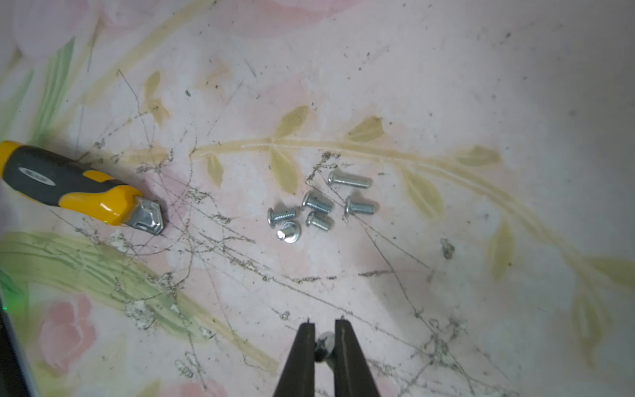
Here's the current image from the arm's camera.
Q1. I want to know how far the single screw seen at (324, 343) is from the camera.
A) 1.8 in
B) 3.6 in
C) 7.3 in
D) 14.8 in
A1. B)

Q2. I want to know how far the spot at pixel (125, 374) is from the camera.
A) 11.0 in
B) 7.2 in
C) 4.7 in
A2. B)

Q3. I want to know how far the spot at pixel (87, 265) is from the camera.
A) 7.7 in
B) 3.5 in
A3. A)

